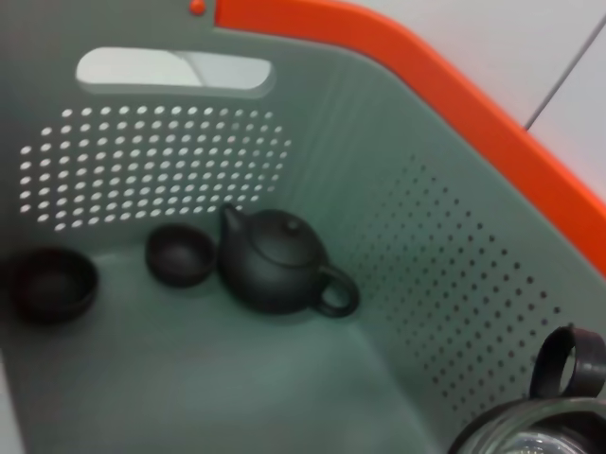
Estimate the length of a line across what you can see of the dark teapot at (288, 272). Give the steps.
Actual span: about 7.0 cm
Opposite edges: (286, 313), (293, 216)
Span in pixels = sqrt((293 - 286)^2 + (313 - 216)^2) = 97 px
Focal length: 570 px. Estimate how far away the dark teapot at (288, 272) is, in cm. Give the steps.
Depth = focal length * actual span / span in pixels = 570 * 7.0 / 97 = 41.1 cm
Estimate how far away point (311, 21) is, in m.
0.346
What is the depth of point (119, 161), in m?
0.352
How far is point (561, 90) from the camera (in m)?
0.305
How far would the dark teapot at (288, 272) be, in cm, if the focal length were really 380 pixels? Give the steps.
Depth = focal length * actual span / span in pixels = 380 * 7.0 / 97 = 27.4 cm
